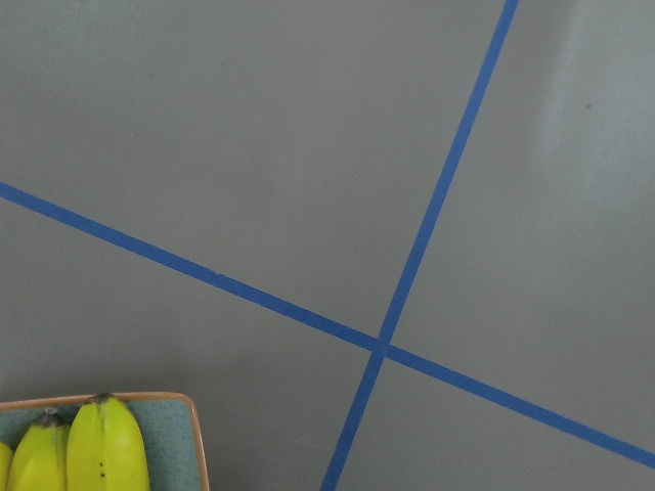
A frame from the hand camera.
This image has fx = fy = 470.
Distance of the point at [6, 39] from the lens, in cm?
36.8 cm.
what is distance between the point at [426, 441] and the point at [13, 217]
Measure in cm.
34.5 cm.
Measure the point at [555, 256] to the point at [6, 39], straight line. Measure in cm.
46.2 cm.
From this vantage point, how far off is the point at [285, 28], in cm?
38.6 cm.
